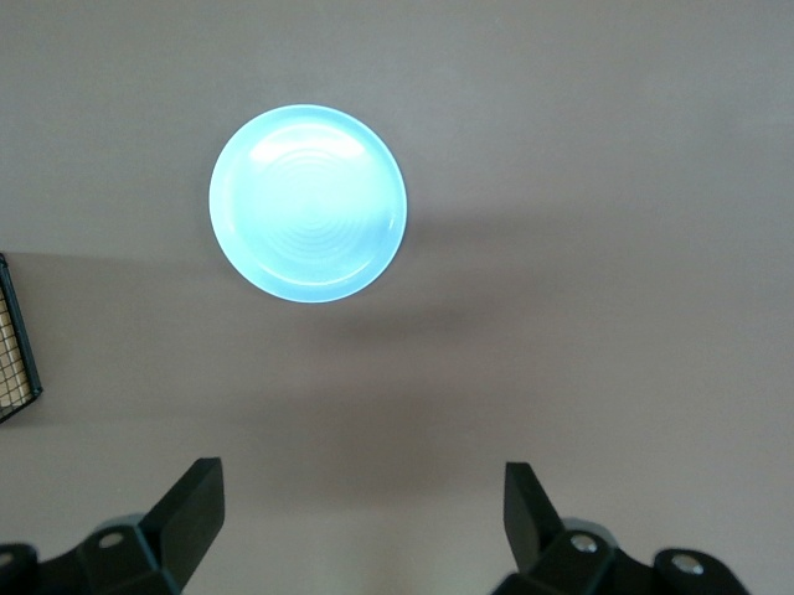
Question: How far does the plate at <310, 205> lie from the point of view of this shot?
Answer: Its depth is about 470 mm.

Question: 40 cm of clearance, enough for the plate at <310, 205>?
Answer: Yes.

